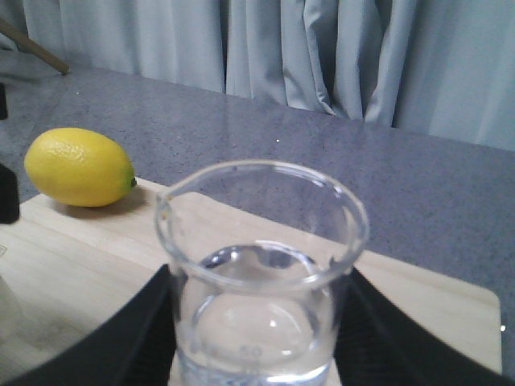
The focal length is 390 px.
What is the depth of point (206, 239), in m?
0.132
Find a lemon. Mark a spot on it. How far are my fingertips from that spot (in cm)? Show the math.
Where the fingertips would meet: at (262, 291), depth ~ 11.7 cm
Lemon: at (76, 165), depth ~ 30.6 cm
Forward = object depth - fingertip depth = 30.6 - 11.7 = 18.9 cm
Right of the fingertips ~ -14.3 cm
Down from the fingertips ~ -4.7 cm
Straight-line distance = sqrt(forward**2 + right**2 + down**2) = sqrt(18.9**2 + (-14.3)**2 + (-4.7)**2) = 24.2 cm
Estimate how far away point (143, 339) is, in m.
0.078
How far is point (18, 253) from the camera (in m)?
0.287
